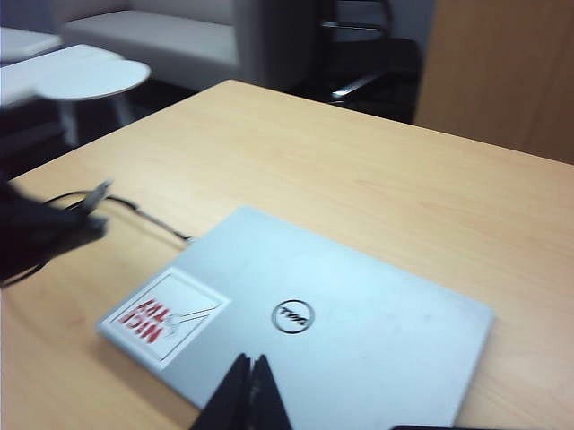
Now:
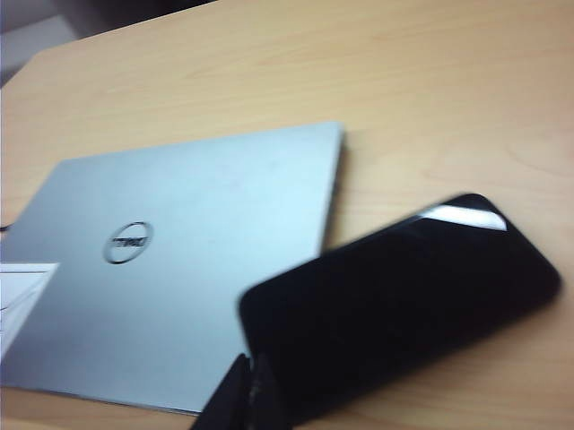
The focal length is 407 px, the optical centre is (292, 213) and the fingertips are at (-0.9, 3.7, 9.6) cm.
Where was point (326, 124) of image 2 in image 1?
[481, 305]
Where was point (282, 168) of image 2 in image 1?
[436, 326]
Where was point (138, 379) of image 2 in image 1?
out of view
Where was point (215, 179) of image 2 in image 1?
[376, 303]
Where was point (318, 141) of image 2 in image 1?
[472, 318]
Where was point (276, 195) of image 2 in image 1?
[427, 348]
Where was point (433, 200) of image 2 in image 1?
[554, 423]
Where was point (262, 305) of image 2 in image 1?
out of view
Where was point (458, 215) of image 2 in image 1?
out of view
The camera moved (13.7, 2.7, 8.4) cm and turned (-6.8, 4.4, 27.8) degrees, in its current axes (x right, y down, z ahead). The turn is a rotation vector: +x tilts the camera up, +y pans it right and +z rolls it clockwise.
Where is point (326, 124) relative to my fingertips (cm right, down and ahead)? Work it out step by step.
Match in image 1: (481, 305)
Lens distortion: small
Corrected for the turn = (481, 305) rotated by (6.8, -4.4, -27.8) degrees = (453, 168)
Disparity in x = 453 - 326 = 127 px
Pixels from centre = 453 - 292 = 161 px
Depth = (focal length · move right - pixels from centre · move ahead) / disparity = (407 · 13.7 - 161 · 8.4) / 127 = (5575.9 - 1352.4) / 127 = 4223.5 / 127 = 33.3 cm
Right of the camera = (x - centre x) · depth / focal length = (326 - 292) · 33.3 / 407 = 2.8 cm
Down from the camera = (y - centre y) · depth / focal length = (124 - 213) · 33.3 / 407 = -7.3 cm
Offset = (right, down, depth) - fingertips = (2.8, -7.3, 33.3) - (-0.9, 3.7, 9.6) = (3.7, -11.0, 23.7) cm
Between the fingers? no
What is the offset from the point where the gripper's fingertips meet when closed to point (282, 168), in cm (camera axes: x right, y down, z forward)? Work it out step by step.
Match in image 1: (436, 326)
Lens distortion: small
Corrected for the turn = (436, 326) rotated by (6.8, -4.4, -27.8) degrees = (424, 206)
Disparity in x = 424 - 282 = 142 px
Pixels from centre = 424 - 292 = 132 px
Depth = (focal length · move right - pixels from centre · move ahead) / disparity = (407 · 13.7 - 132 · 8.4) / 142 = (5575.9 - 1108.8) / 142 = 4467.1 / 142 = 31.5 cm
Right of the camera = (x - centre x) · depth / focal length = (282 - 292) · 31.5 / 407 = -0.8 cm
Down from the camera = (y - centre y) · depth / focal length = (168 - 213) · 31.5 / 407 = -3.5 cm
Offset = (right, down, depth) - fingertips = (-0.8, -3.5, 31.5) - (-0.9, 3.7, 9.6) = (0.1, -7.2, 21.9) cm
Between the fingers? no
